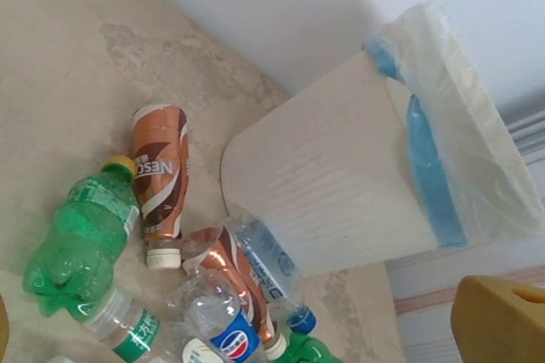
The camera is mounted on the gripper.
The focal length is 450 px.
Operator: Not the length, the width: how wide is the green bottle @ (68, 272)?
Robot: approximately 2.3 inches
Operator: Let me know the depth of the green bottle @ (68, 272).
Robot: approximately 12.3 inches
